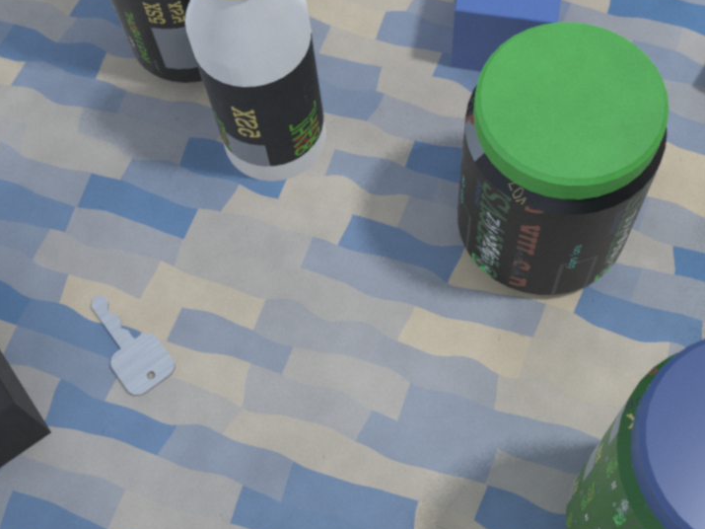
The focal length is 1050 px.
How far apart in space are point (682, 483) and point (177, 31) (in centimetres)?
31.6

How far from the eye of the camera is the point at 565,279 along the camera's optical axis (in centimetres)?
46.4

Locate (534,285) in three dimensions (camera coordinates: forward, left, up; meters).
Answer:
(0.471, -0.082, -0.010)

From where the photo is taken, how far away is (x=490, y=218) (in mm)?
436

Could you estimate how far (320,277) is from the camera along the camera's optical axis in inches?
19.53

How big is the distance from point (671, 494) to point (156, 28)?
32.2cm

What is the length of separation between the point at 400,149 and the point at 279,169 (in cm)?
6.2

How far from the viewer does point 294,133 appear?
48.4cm

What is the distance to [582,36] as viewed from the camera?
41.2cm

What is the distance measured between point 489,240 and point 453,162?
2.98 inches

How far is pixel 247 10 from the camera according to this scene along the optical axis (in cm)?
41.1

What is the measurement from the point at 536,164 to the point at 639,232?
12.8 centimetres

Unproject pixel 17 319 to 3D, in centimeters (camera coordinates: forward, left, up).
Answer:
(49.6, 15.9, -2.6)

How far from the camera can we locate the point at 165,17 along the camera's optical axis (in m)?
0.49

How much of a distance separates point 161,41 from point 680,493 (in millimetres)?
327

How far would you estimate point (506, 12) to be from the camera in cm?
49.3

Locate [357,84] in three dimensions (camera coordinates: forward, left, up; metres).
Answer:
(0.538, -0.003, 0.093)

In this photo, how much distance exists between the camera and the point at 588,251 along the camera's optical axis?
0.44 metres
